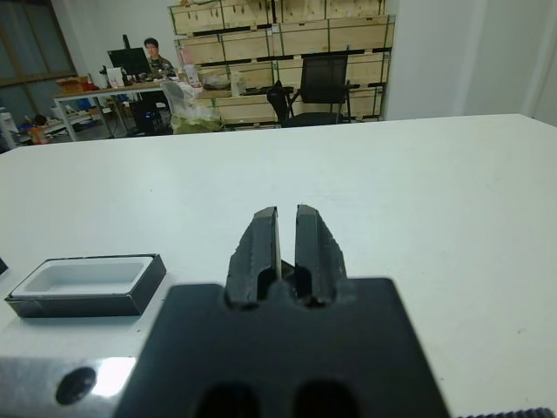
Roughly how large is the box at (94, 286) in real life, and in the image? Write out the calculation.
Actual size: about 11.1 cm
Edges: (13, 290), (159, 284)
Size in pixels = sqrt((159 - 13)^2 + (290 - 284)^2) = 146 px
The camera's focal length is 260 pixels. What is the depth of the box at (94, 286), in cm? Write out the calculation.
Depth = focal length * actual size / size in pixels = 260 * 11.1 / 146 = 19.8 cm
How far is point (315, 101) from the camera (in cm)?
208.5
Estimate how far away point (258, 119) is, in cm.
230.3
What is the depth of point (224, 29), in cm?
224.3
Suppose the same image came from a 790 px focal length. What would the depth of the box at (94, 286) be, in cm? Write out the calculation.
Depth = focal length * actual size / size in pixels = 790 * 11.1 / 146 = 60.1 cm
